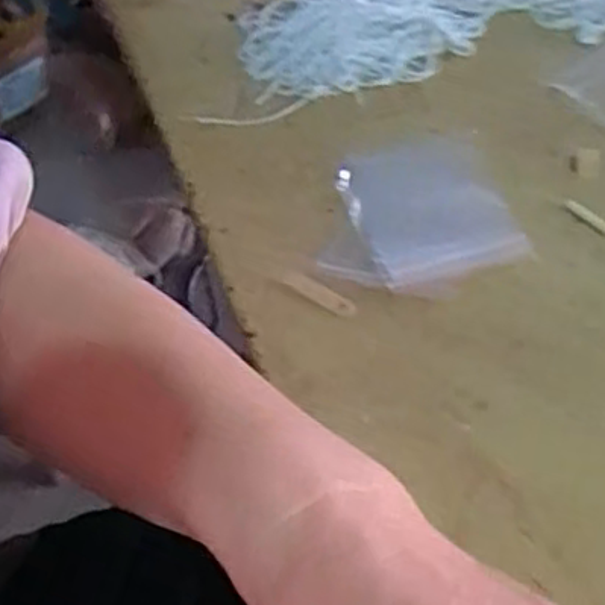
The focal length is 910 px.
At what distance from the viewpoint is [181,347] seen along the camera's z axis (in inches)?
11.85

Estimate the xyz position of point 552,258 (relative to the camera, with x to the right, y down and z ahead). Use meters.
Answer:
(0.123, -0.022, 0.441)

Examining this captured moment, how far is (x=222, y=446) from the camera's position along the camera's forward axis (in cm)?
25.0

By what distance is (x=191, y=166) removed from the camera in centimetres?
50.9

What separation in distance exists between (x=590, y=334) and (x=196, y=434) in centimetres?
21.8

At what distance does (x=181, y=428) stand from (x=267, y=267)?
0.641 feet

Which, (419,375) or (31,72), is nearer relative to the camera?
(419,375)

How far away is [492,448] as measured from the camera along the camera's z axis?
0.360 meters

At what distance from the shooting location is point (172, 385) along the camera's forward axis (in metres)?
0.278

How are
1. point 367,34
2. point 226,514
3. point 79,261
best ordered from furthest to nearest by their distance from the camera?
point 367,34 > point 79,261 > point 226,514

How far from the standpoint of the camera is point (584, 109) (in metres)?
0.515

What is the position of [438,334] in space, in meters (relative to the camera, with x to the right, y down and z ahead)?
(0.062, 0.015, 0.407)

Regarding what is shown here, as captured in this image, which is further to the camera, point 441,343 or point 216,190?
point 216,190

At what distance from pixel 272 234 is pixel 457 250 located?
0.094 m

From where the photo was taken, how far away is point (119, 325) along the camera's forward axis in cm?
31.5

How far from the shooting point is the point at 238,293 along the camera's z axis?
43.9 cm

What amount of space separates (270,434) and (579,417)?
0.566 ft

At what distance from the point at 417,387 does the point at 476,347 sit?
0.117 feet

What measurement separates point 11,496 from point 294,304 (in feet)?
0.623

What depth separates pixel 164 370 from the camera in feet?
0.941

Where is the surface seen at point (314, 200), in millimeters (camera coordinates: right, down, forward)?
(7, -53, 483)

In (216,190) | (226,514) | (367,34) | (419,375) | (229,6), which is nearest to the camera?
(226,514)

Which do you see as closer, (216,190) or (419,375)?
(419,375)
